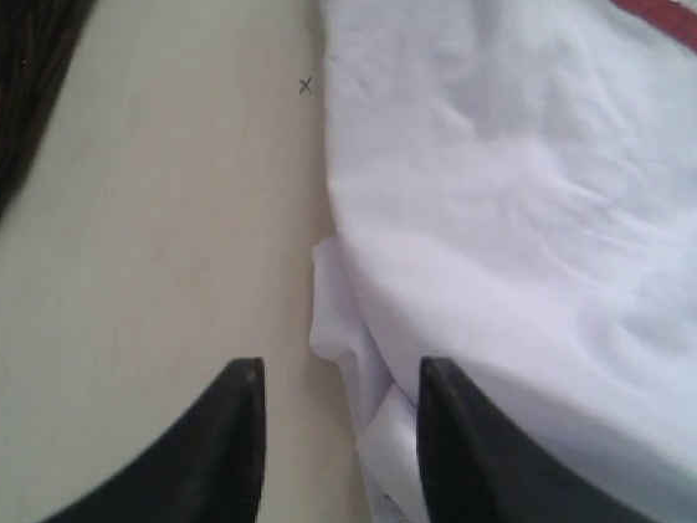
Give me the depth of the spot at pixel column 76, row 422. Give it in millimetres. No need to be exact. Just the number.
345
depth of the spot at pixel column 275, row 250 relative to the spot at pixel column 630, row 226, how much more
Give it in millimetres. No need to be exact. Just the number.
46
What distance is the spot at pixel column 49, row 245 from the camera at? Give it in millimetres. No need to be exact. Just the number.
353
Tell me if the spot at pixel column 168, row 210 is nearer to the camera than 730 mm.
yep
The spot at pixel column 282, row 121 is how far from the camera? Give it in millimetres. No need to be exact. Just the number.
322
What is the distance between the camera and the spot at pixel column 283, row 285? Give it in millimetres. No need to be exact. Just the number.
320
